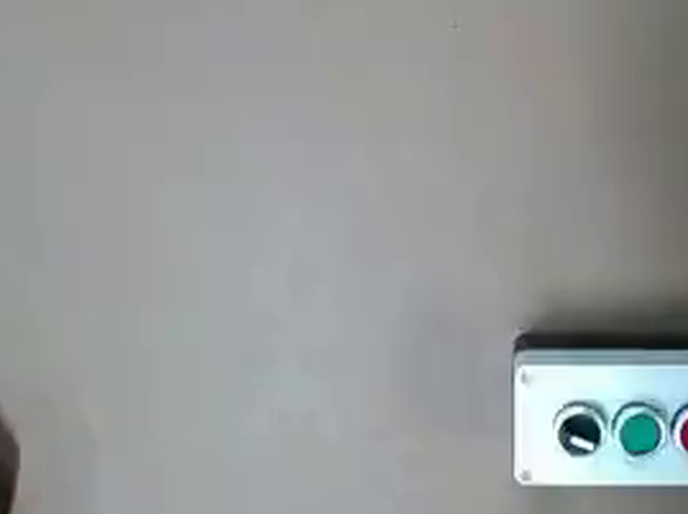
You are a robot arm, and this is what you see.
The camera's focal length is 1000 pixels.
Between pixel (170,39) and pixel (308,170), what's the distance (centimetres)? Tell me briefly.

Somewhere around 11.0 cm.

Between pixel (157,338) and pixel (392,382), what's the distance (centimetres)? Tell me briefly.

Somewhere around 15.0 cm.

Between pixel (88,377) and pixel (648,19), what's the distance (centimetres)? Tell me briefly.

Somewhere around 41.0 cm.

